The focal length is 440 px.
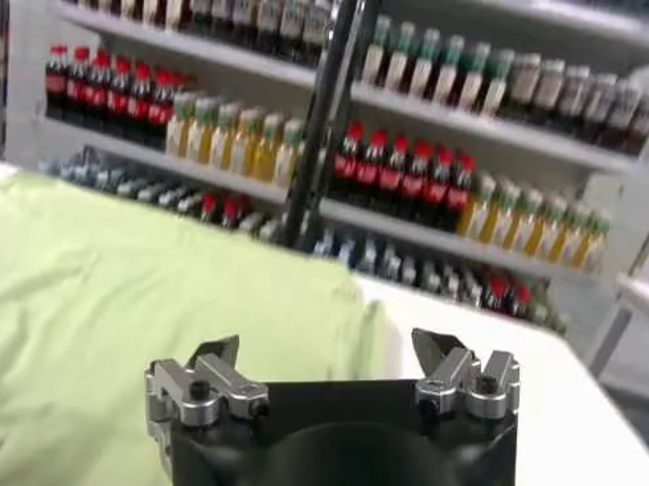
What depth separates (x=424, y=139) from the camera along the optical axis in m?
1.341

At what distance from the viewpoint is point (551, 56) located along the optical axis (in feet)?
4.194

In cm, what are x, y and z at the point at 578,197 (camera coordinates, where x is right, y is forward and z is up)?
(76.8, 132.8, 13.7)

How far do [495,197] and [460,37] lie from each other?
476mm

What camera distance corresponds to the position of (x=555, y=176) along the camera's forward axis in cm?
133.4

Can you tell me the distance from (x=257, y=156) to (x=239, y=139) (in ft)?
0.235

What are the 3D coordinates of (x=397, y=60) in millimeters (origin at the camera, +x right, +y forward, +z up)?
(198, 1199, 499)

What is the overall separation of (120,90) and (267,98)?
0.456 metres

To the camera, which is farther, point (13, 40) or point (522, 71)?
point (13, 40)

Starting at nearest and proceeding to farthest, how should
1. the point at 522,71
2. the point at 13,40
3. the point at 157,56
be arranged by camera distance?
the point at 522,71 → the point at 157,56 → the point at 13,40

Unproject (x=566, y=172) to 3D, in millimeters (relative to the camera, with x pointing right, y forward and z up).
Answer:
(730, 1326, 213)

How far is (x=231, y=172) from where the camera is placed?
4.428 ft

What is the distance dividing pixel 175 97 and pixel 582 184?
4.120 feet

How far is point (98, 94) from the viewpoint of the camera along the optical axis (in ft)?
4.384

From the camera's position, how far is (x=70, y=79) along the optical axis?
1338 mm

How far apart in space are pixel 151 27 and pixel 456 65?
0.879m

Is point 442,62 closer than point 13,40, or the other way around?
point 442,62

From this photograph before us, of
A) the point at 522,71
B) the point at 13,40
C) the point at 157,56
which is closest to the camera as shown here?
the point at 522,71

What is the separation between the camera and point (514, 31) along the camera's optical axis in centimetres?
122.3

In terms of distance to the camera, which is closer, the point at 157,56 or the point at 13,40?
the point at 157,56

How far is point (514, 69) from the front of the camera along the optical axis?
1.185 m

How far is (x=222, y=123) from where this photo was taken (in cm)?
133.5

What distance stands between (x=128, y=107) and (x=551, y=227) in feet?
4.314
